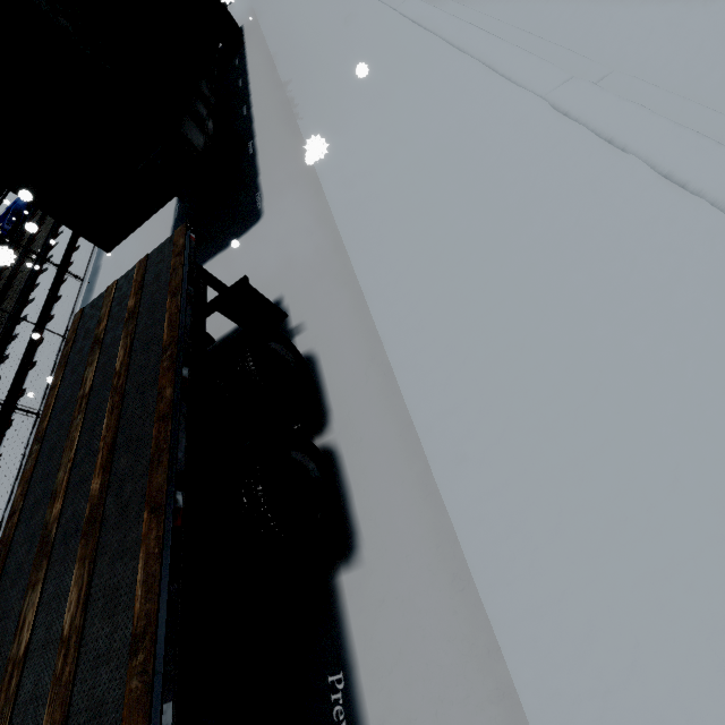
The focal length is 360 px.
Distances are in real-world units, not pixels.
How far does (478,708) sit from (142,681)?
6.52 ft

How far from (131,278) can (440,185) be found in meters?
3.66

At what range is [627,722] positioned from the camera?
1.66 metres

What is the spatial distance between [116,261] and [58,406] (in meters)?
7.96

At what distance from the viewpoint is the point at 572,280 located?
2707 mm

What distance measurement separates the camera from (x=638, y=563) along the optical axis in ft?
6.14

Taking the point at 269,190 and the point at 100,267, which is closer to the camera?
the point at 269,190

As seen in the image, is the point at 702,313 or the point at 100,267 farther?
the point at 100,267

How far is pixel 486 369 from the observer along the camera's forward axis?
2.74 m

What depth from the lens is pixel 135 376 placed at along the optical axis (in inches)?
123

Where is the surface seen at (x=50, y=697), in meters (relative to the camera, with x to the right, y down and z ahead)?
(-1.70, 1.82, 1.97)

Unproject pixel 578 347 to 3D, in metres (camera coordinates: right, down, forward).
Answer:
(1.48, -0.10, 2.48)

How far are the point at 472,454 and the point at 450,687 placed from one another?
1.53m

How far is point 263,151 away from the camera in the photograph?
8219 millimetres

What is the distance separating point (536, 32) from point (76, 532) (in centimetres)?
731

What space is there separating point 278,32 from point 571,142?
11.1 metres

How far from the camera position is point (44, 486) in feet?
10.1

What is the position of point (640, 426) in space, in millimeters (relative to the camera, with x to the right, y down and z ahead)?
(1626, 374, 2119)

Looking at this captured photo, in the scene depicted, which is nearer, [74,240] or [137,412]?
[137,412]

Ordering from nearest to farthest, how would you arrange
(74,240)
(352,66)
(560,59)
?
(560,59), (352,66), (74,240)

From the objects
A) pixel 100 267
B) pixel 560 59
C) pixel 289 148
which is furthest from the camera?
pixel 100 267

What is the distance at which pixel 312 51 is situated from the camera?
8078 mm

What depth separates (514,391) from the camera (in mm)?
2568
